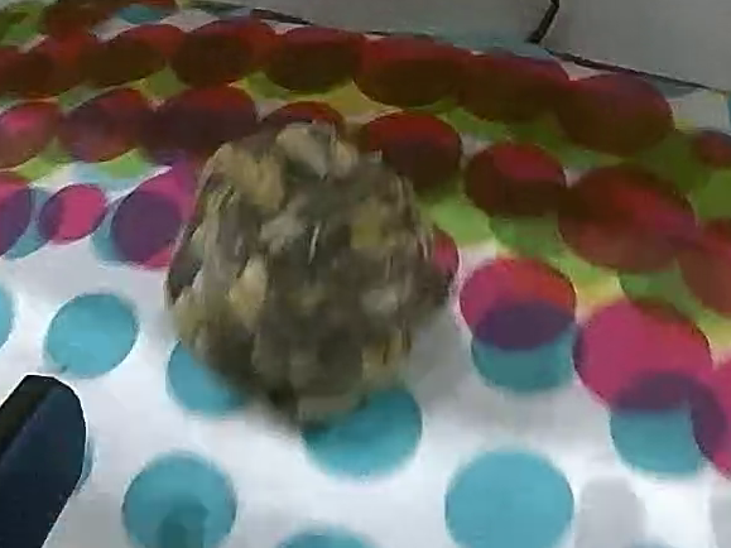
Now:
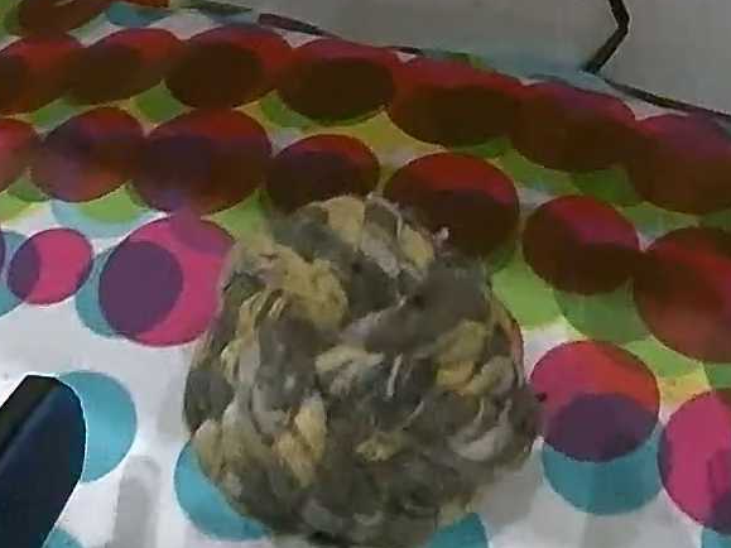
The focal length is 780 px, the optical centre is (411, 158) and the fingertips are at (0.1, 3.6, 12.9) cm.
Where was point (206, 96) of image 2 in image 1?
[204, 76]
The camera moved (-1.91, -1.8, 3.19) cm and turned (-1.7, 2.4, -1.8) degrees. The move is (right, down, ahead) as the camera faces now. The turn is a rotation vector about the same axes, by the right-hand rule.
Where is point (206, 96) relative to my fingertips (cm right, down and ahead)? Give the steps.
In image 1: (204, 76)
Lens distortion: small
Corrected for the turn = (204, 76) rotated by (1.7, -2.4, 1.8) degrees = (171, 44)
Parallax in y = 44 − 96 = -52 px
Pixels from centre = 44 − 158 = -114 px
Depth = (focal length × move down − pixels from centre × move ahead) / parallax = (780 × (-1.8) − (-114) × 3.19) / (-52) = (-1404 − (-363.66)) / (-52) = -1040.34 / (-52) = 20.0 cm
Right of the camera = (x − centre x) × depth / focal length = (206 − 411) × 20.0 / 780 = -5.3 cm
Down from the camera = (y − centre y) × depth / focal length = (96 − 158) × 20.0 / 780 = -1.6 cm
From the fingertips = (right, down, depth) − fingertips = (-5.3, -1.6, 20.0) − (0.1, 3.6, 12.9) = (-5.4, -5.2, 7.1) cm
Would closing now pinch that exact spot? no
